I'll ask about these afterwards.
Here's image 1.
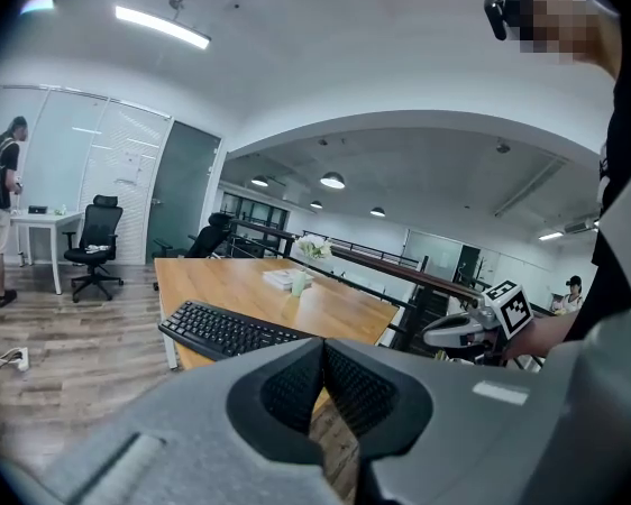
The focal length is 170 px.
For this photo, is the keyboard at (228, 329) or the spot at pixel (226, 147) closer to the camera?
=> The keyboard at (228, 329)
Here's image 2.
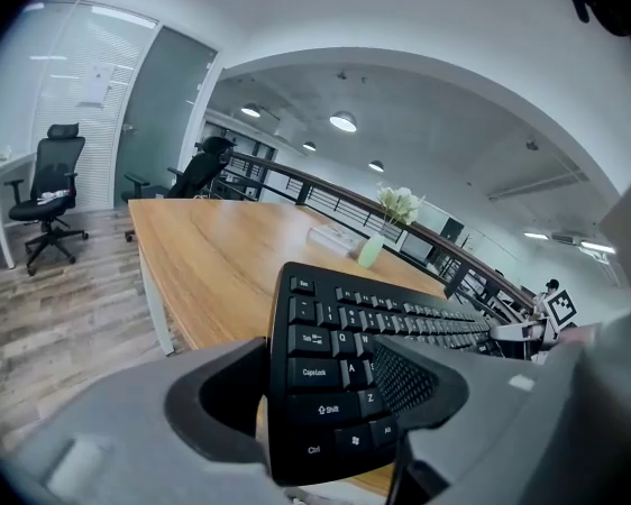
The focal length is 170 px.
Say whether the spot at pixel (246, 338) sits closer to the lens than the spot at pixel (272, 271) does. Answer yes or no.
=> Yes
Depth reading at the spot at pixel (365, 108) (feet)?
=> Roughly 11.5 ft
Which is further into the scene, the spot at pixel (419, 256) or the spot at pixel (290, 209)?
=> The spot at pixel (419, 256)
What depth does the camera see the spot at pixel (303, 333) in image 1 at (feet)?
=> Roughly 1.5 ft
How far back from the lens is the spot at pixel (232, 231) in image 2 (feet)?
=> Roughly 1.4 ft
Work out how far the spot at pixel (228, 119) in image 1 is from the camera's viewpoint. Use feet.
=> Roughly 7.9 ft
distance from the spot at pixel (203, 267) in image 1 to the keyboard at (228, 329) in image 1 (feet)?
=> Roughly 1.9 ft
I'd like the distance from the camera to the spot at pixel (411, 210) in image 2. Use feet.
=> Roughly 1.6 ft
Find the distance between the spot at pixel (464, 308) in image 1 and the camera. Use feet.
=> Roughly 11.9 ft
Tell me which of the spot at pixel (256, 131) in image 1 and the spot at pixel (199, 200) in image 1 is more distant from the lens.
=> The spot at pixel (199, 200) in image 1
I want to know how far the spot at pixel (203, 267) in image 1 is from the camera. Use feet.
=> Roughly 2.7 ft
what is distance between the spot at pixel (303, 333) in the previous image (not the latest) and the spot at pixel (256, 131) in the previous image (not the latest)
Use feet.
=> Roughly 9.3 ft
